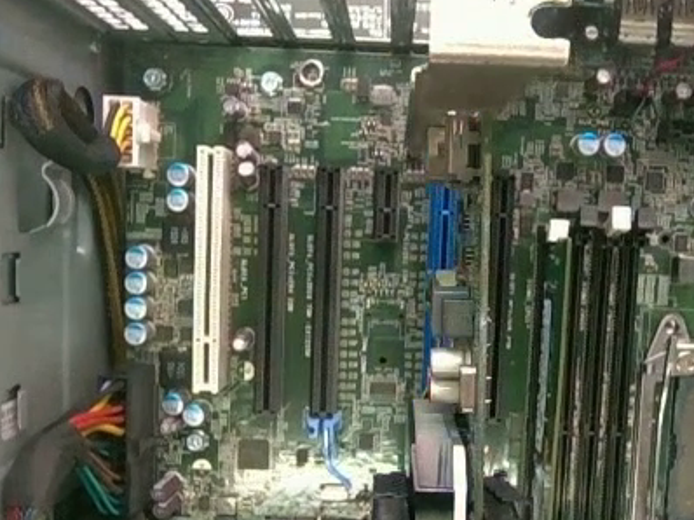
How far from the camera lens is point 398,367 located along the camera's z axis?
0.253 meters

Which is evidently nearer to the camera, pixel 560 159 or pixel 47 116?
pixel 47 116

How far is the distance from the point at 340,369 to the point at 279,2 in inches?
4.98

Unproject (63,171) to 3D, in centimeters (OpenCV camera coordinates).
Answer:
(-8.6, -2.7, 21.8)

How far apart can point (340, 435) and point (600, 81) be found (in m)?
0.158

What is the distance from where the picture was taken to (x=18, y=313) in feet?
0.674

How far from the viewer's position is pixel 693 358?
240 millimetres

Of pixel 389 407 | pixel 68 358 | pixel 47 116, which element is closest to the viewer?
pixel 47 116

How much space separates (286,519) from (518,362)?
10.5 centimetres

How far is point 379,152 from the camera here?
0.822 ft

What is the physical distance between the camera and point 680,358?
9.49 inches

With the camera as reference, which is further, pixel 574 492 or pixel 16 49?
pixel 574 492

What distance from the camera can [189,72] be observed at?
0.254 meters

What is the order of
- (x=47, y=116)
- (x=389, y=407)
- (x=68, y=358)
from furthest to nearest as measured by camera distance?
(x=389, y=407) > (x=68, y=358) > (x=47, y=116)

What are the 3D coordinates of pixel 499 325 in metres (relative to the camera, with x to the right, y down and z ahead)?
(0.056, 0.024, 0.248)

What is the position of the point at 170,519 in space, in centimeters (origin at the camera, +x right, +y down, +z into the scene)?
(-6.6, 9.8, 26.1)

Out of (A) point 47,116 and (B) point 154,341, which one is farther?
(B) point 154,341

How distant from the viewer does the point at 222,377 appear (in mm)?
249

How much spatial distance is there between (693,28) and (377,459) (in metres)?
0.189

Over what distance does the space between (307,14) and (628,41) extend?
10.8 centimetres

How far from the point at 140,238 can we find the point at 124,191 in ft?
0.058

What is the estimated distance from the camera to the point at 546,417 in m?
0.248

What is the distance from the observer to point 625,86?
24.2 cm
